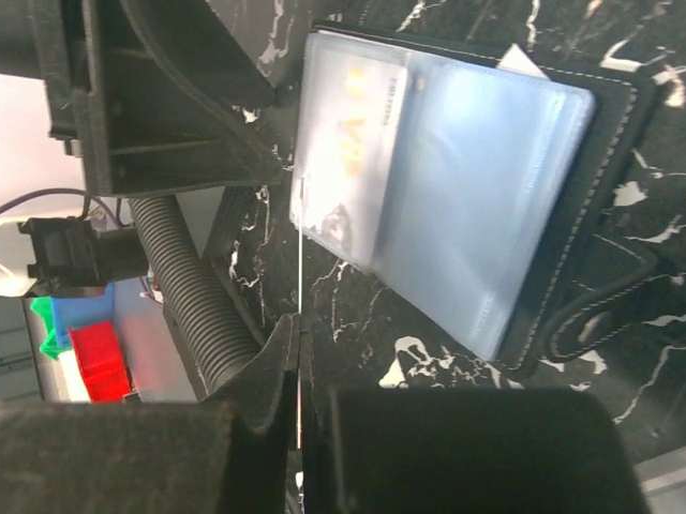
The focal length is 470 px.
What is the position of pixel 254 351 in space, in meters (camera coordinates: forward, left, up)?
(0.322, 0.063, -0.067)

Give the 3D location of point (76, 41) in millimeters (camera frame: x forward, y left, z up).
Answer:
(170, 102, 83)

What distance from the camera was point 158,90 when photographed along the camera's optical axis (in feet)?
0.587

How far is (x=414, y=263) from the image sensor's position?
0.633ft

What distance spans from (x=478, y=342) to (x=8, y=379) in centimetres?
267.0

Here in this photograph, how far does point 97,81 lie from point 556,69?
0.152 meters

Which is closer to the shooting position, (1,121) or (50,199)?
(1,121)

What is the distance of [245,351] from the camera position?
0.320 m

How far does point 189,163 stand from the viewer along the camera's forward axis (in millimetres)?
205

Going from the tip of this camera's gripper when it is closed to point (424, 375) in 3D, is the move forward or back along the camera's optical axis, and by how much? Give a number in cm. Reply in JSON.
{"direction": "forward", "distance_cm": 6.7}

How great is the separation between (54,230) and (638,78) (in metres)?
0.507

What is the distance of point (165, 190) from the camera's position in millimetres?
202

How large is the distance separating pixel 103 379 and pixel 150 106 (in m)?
0.857

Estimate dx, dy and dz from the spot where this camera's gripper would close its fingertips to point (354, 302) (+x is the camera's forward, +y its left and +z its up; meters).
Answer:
(0.100, -0.019, -0.004)

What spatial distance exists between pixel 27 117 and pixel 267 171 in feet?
2.112

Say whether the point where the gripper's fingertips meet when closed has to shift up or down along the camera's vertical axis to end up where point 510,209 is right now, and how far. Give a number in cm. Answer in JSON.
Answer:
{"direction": "up", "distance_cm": 3.6}

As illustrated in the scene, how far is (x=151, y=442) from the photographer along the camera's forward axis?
0.030 metres

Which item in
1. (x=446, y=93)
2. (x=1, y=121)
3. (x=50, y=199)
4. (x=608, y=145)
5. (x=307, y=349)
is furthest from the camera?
(x=50, y=199)

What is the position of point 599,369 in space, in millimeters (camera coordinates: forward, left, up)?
(151, -80, -35)

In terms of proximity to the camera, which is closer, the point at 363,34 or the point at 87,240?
the point at 363,34

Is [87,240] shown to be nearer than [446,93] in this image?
No

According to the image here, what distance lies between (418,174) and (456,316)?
0.056 metres

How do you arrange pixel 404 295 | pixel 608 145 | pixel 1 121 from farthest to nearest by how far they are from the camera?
pixel 1 121
pixel 404 295
pixel 608 145

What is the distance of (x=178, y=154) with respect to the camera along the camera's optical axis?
0.201 m

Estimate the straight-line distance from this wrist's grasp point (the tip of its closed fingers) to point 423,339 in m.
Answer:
0.081

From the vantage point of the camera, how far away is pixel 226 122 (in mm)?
194

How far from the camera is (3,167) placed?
69.7 cm
